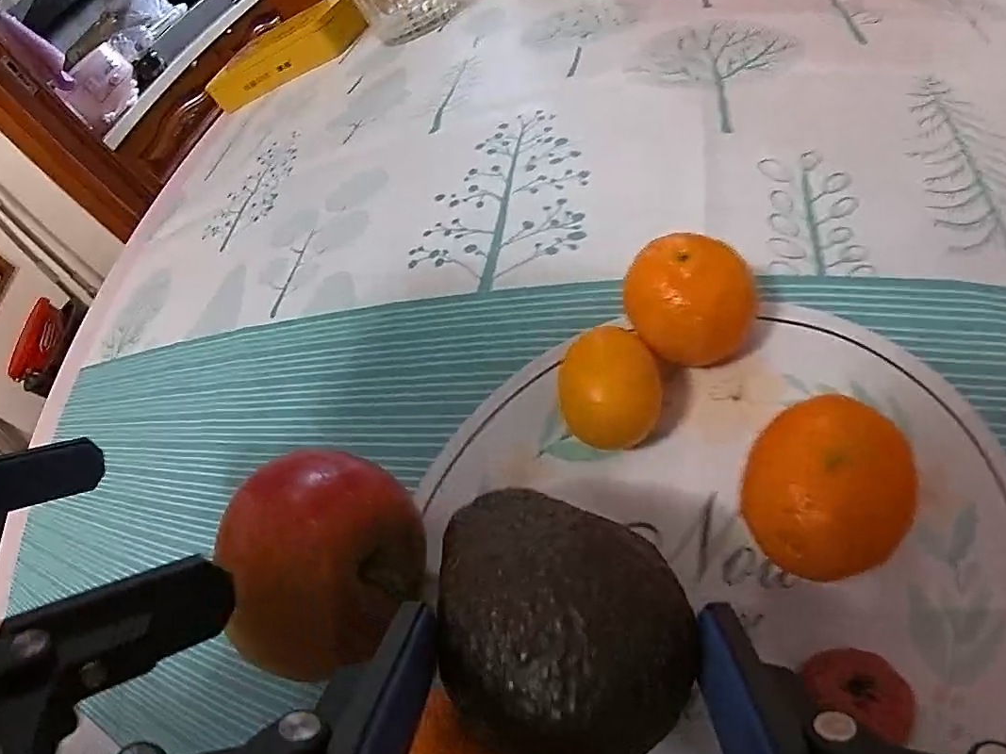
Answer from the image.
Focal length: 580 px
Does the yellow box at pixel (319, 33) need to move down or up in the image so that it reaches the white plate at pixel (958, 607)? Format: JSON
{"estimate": "down"}
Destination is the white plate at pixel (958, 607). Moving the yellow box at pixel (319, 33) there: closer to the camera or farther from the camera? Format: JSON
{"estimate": "closer"}
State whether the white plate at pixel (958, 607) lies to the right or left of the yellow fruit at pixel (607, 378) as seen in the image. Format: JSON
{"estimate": "right"}
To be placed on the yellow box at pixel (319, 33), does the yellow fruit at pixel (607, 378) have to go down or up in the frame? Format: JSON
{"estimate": "up"}
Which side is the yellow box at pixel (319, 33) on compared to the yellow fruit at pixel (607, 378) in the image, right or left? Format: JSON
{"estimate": "left"}
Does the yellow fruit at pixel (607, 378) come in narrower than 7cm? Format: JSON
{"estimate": true}
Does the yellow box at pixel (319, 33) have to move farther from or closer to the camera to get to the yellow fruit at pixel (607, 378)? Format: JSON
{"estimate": "closer"}
